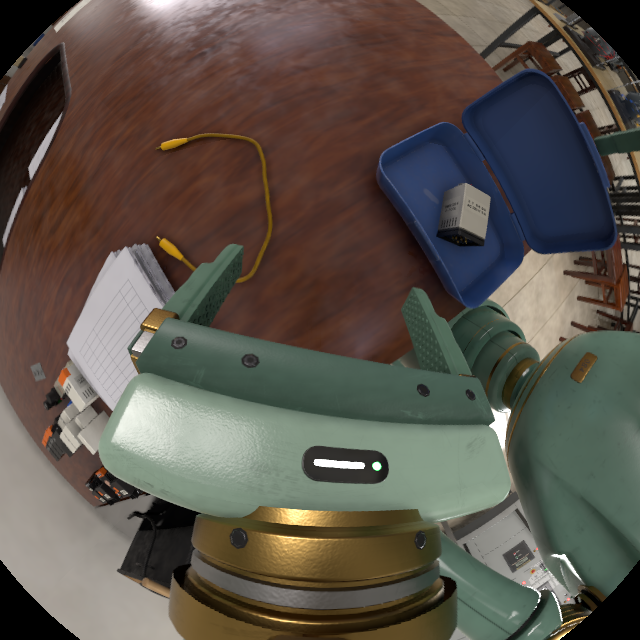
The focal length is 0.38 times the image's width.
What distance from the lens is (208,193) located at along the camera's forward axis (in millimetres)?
239

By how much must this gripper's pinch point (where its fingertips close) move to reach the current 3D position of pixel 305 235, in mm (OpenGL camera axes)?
(-22, 69, -110)

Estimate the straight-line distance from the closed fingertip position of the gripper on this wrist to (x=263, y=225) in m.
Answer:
0.149

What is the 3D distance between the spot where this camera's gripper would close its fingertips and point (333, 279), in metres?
0.127

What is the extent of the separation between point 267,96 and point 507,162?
0.317m

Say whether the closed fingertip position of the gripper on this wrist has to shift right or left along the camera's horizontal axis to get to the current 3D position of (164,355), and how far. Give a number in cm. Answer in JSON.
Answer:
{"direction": "left", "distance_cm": 4.5}

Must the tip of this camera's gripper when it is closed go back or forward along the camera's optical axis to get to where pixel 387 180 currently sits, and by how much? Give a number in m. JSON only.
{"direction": "forward", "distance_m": 0.060}

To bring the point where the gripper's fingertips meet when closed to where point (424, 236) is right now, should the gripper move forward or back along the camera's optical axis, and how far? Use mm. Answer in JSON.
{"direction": "forward", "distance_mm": 75}

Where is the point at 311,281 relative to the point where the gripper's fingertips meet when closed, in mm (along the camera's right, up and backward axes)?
(-15, 18, -124)

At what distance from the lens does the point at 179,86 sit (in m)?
0.186

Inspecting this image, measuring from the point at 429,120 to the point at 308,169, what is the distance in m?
0.191

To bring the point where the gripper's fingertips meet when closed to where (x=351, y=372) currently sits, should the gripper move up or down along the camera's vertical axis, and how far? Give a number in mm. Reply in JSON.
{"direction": "down", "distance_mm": 41}

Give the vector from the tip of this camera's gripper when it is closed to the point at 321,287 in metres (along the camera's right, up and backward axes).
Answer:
(-0.003, 0.011, -0.126)

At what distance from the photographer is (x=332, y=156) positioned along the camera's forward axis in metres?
0.238

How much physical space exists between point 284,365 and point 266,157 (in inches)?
10.66

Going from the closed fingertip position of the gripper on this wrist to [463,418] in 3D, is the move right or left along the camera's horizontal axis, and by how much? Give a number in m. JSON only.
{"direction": "right", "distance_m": 0.038}

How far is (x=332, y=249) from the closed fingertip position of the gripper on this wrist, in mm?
128

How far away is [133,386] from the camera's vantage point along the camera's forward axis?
43 millimetres

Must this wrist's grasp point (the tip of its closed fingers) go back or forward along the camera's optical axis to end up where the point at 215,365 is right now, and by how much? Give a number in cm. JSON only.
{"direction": "back", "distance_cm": 9.5}

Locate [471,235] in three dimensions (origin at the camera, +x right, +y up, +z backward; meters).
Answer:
(0.166, 0.093, -0.217)
